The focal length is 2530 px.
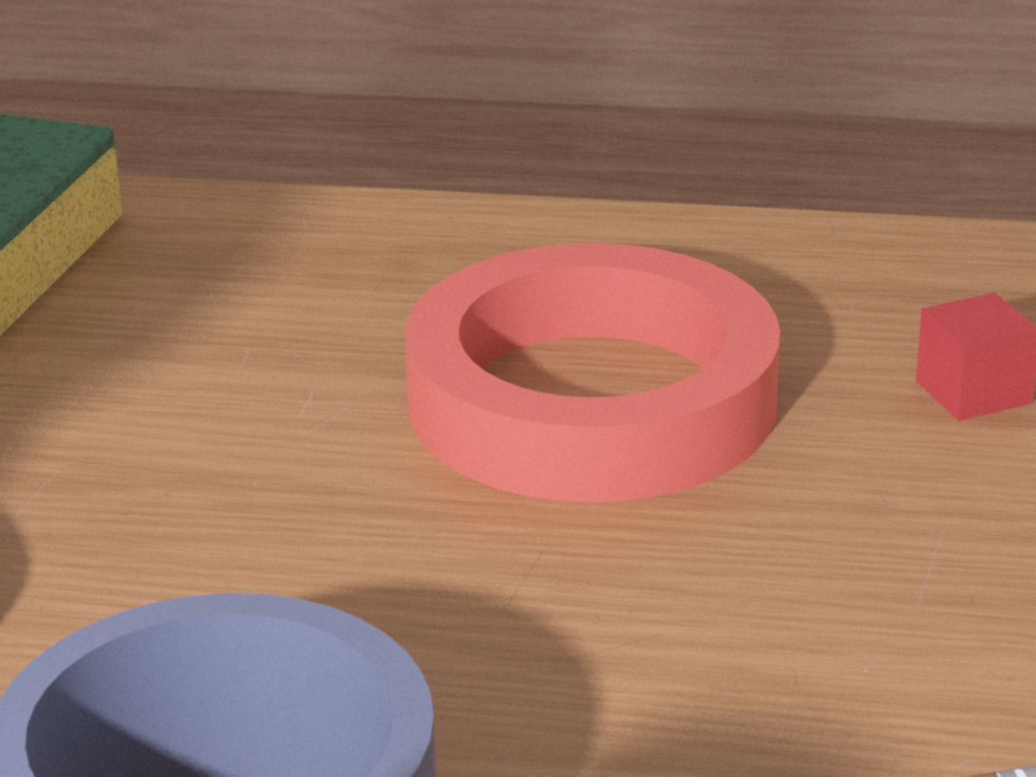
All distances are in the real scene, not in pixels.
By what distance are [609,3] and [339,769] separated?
2.570 metres

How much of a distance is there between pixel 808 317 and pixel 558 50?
2.376 meters

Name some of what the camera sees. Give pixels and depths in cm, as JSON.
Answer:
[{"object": "block", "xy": [976, 356], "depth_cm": 70.9}]

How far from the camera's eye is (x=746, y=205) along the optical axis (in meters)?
2.898

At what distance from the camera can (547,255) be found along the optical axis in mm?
757

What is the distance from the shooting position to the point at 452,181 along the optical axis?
9.717 feet

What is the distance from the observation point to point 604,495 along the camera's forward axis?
0.683 metres

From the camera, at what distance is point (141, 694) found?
56.0 cm

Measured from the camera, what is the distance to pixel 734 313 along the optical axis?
0.724m

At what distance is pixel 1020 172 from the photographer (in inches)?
116.62

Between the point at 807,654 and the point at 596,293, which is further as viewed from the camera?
the point at 596,293

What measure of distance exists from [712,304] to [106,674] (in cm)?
24.6

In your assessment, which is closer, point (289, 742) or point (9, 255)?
point (289, 742)

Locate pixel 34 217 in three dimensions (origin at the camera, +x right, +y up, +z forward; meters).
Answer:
(-0.148, 0.053, 0.775)

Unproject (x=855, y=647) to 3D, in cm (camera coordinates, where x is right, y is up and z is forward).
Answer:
(8.4, -6.4, 62.6)

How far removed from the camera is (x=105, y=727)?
55.7cm

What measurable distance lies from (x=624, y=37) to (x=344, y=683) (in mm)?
2593

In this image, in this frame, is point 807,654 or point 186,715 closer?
point 186,715
